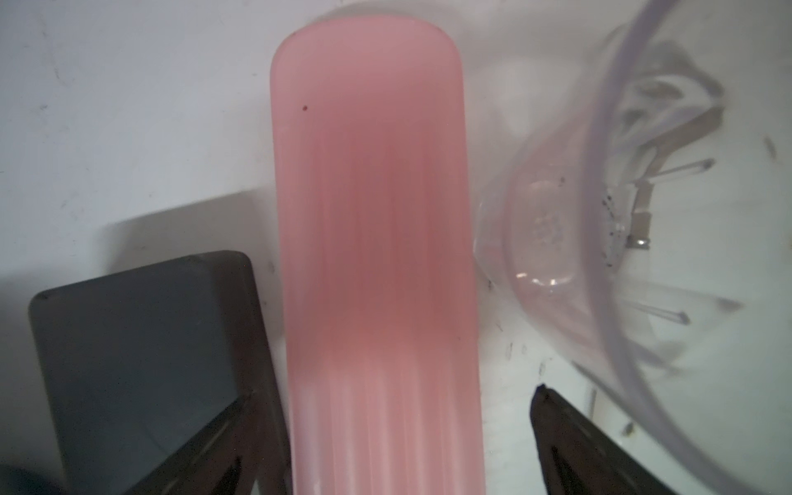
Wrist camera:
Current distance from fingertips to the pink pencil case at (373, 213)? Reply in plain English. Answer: Distance from the fingertips to the pink pencil case at (373, 213): 2.5 in.
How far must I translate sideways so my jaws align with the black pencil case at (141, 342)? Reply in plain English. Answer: Seen from the wrist camera, the black pencil case at (141, 342) is offset from the fingertips by 3.7 in left.
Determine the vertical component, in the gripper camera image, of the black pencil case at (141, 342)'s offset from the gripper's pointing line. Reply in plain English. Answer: According to the wrist camera, the black pencil case at (141, 342) sits relative to the claw's center line at 0.5 in up.
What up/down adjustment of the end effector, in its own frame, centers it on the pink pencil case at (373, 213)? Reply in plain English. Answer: In the end effector's frame, the vertical correction needed to align with the pink pencil case at (373, 213) is 2.0 in up.
